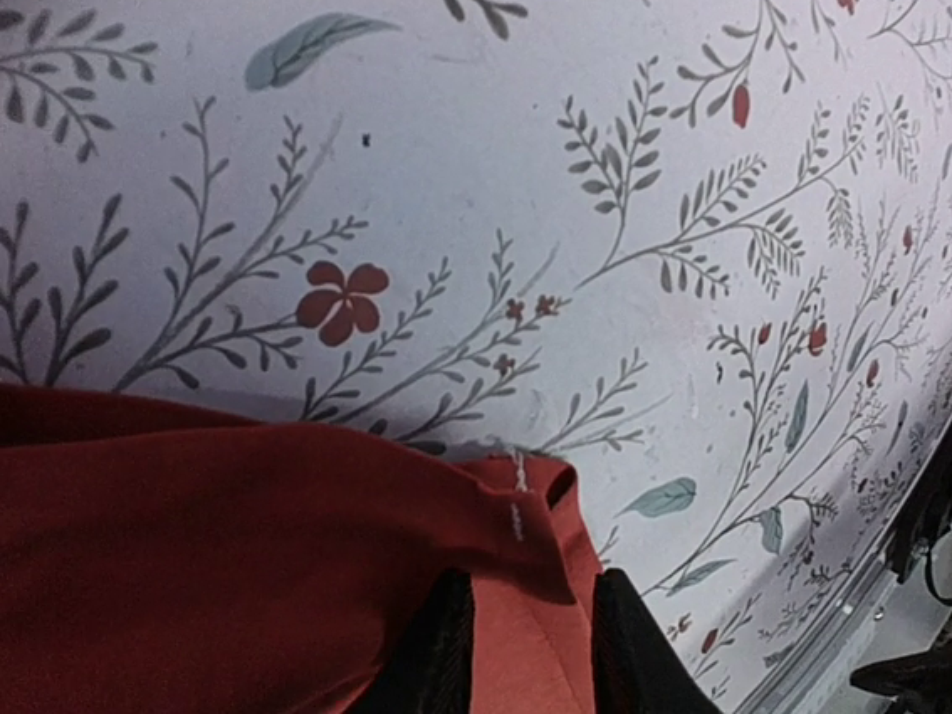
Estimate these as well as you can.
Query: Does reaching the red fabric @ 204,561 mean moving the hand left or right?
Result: The red fabric @ 204,561? left.
